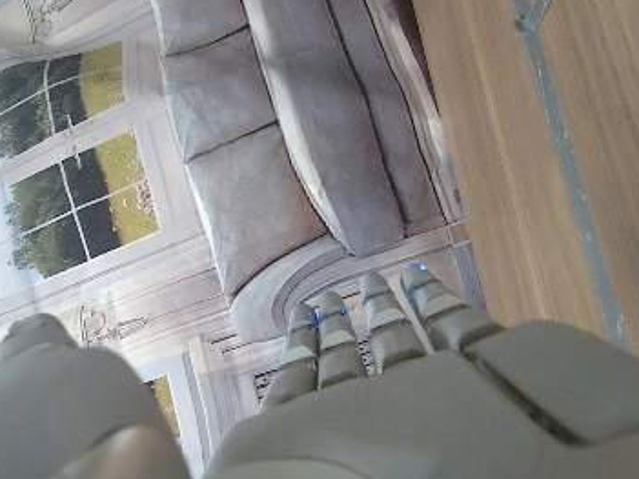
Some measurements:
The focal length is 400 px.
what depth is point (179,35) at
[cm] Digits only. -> 68.0
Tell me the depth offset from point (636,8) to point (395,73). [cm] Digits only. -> 40.5
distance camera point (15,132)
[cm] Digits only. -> 63.2
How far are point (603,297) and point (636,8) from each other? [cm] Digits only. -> 14.1
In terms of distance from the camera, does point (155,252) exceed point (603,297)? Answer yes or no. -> yes
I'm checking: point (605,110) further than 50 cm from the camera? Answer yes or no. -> no
